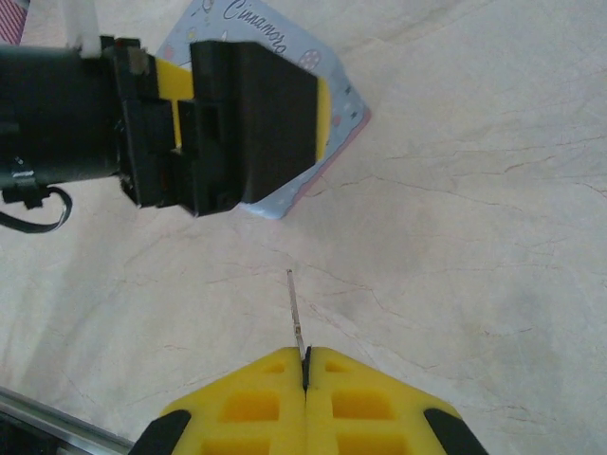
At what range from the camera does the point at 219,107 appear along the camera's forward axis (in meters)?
0.134

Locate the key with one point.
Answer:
[294, 308]

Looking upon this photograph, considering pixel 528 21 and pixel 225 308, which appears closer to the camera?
pixel 528 21

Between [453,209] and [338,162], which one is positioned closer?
[453,209]

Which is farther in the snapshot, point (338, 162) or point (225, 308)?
point (225, 308)

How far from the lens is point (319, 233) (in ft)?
0.982

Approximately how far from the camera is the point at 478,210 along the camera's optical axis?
244 millimetres

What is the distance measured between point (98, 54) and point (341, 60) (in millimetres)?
223

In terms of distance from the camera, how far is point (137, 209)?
16.59 inches

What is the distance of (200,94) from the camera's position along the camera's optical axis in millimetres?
138

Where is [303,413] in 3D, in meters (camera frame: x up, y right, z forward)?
(-0.032, 0.001, 0.064)

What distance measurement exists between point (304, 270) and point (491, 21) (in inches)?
8.99

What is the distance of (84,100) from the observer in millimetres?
146

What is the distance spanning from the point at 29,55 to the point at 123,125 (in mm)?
43

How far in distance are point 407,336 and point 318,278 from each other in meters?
0.079

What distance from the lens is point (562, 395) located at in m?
0.204

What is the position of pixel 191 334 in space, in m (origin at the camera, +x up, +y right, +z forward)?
(-0.098, -0.100, 0.345)

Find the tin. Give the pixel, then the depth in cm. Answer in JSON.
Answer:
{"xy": [249, 24], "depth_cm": 27.5}

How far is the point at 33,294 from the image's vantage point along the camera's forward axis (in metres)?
0.497
